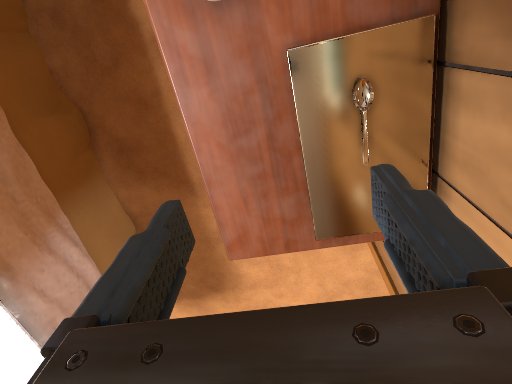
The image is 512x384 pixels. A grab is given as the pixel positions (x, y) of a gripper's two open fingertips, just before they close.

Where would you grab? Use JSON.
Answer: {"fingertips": [[354, 118], [373, 117]]}

